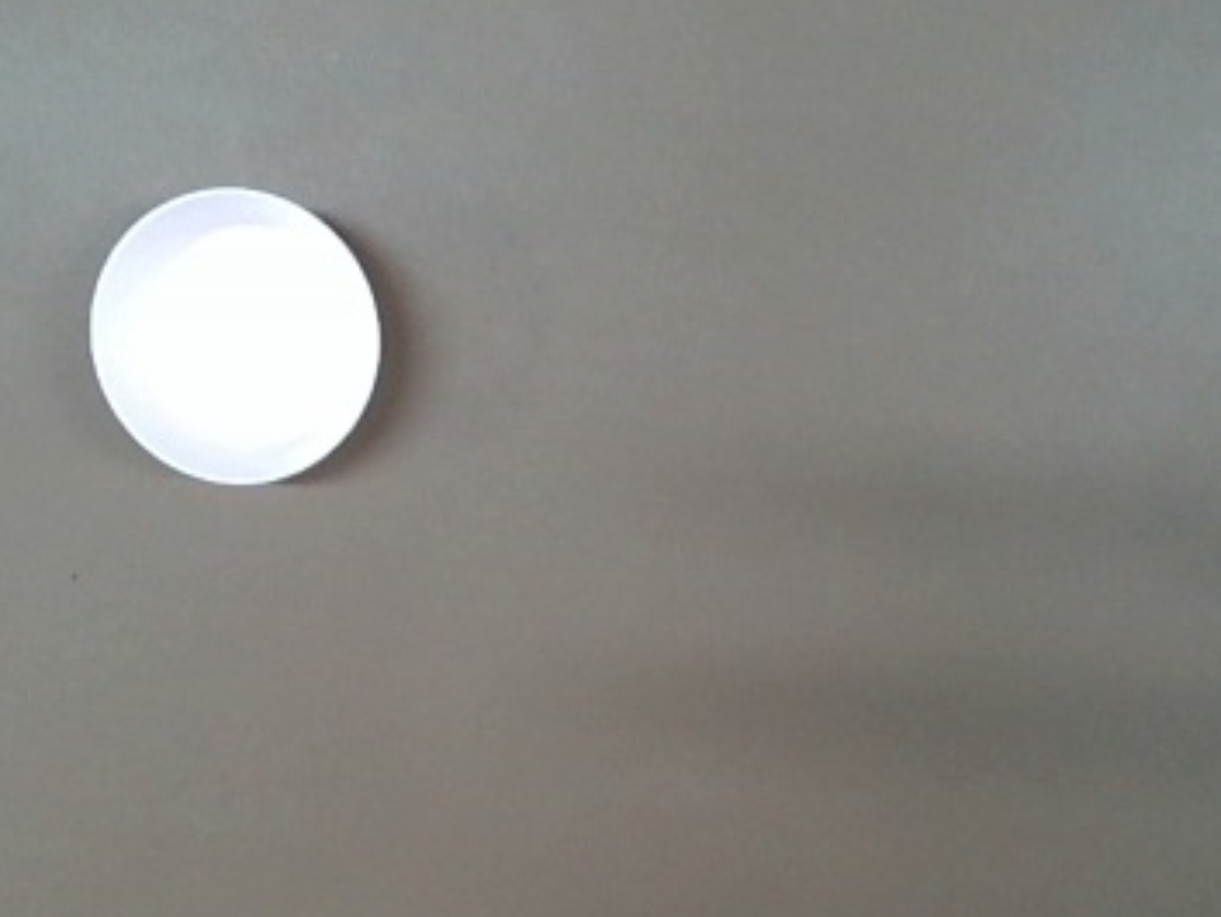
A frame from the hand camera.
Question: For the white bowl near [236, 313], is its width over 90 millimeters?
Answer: yes

